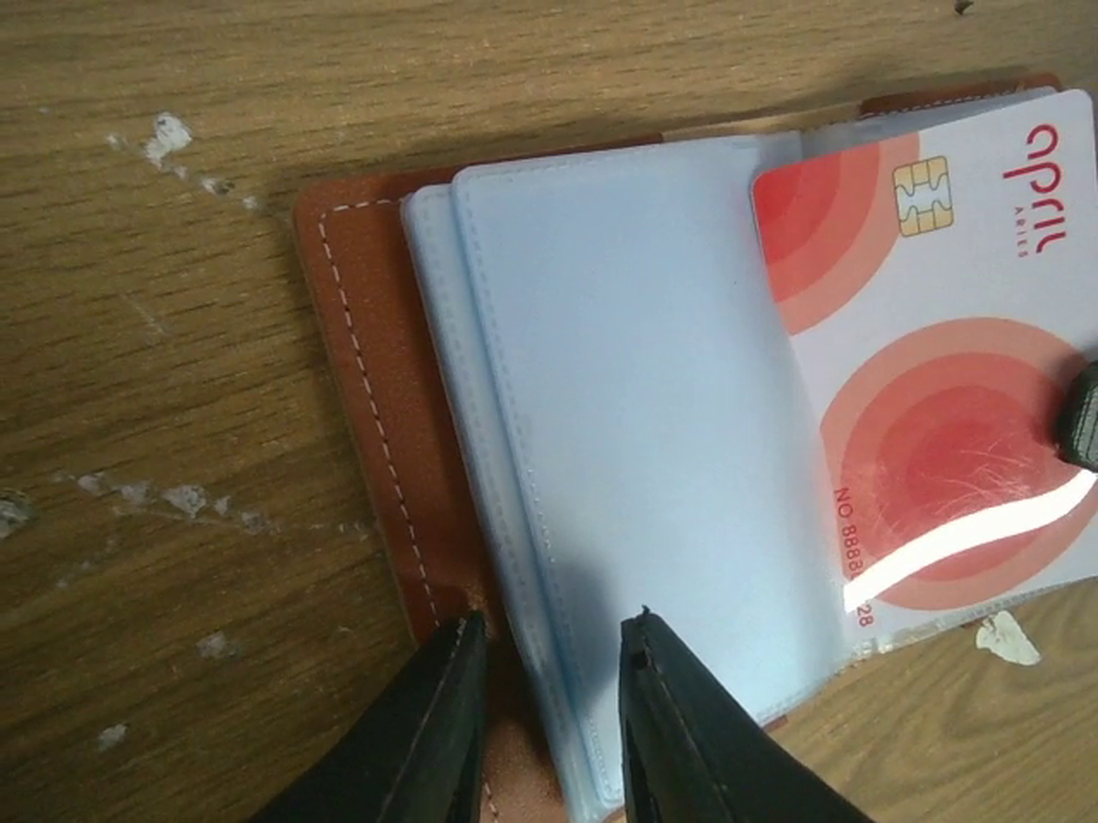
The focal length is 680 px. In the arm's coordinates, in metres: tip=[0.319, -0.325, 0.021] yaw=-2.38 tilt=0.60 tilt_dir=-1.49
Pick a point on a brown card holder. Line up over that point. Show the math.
Brown card holder: pixel (349, 230)
Spot straight below the gripper: (551, 659)
Offset right in the picture ≈ -0.027 m
Offset up in the picture ≈ 0.059 m
Picture right, in the arm's axes = (cos(yaw), sin(yaw)) = (cos(-2.38), sin(-2.38)) = (-0.724, -0.690)
Picture up, in the arm's axes = (-sin(yaw), cos(yaw)) = (0.690, -0.724)
Move = offset right × picture right + offset up × picture up = -0.027 × (-0.724, -0.690) + 0.059 × (0.690, -0.724) = (0.060, -0.024) m
Target = tip + move = (0.319, -0.325) + (0.060, -0.024) = (0.379, -0.349) m
Length of the move = √(0.060² + (-0.024)²) = 0.065 m
Lined up already (within 0.02 m)? 0.065 ≥ 0.02, so no
